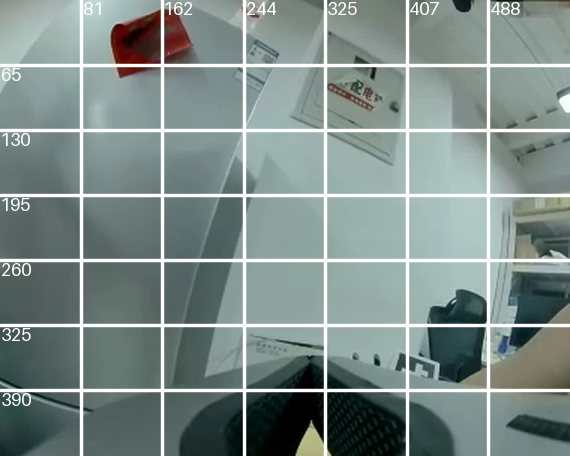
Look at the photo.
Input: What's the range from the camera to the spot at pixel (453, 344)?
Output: 34.4 inches
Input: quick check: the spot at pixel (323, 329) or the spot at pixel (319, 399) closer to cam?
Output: The spot at pixel (319, 399)
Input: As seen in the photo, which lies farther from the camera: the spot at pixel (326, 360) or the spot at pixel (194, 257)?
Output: The spot at pixel (194, 257)
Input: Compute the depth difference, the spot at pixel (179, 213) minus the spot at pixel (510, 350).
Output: -21.4 inches
